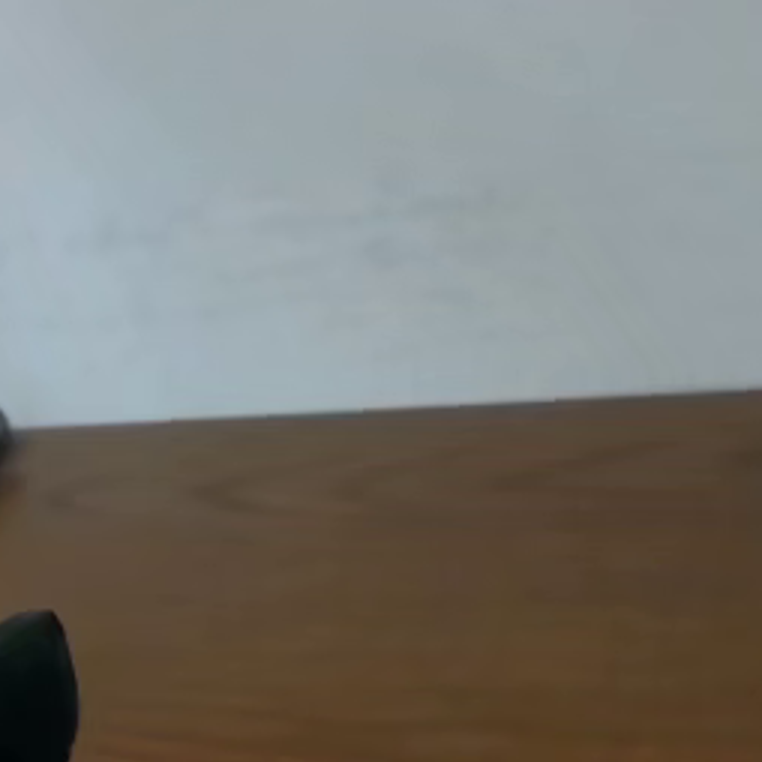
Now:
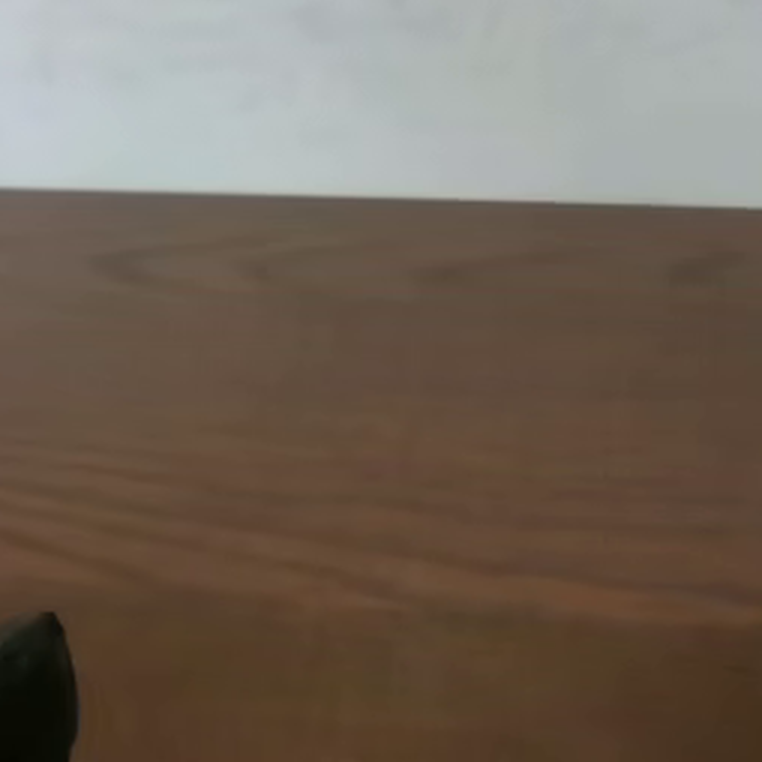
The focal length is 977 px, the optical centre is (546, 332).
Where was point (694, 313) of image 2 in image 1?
out of view
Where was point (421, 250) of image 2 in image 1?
[495, 456]
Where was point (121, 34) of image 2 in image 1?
[210, 281]
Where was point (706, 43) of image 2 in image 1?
[745, 240]
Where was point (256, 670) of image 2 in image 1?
out of view
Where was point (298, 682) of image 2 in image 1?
out of view
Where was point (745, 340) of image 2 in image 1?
out of view
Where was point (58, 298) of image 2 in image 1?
[162, 532]
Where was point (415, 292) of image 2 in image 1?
[492, 501]
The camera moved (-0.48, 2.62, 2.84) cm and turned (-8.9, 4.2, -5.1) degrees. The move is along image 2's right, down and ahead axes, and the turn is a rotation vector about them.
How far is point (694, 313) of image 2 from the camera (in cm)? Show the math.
In image 1: out of view, so can't triangulate
Estimated depth: about 49.2 cm
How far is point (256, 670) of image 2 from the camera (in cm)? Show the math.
In image 1: out of view, so can't triangulate
Estimated depth: about 31.0 cm
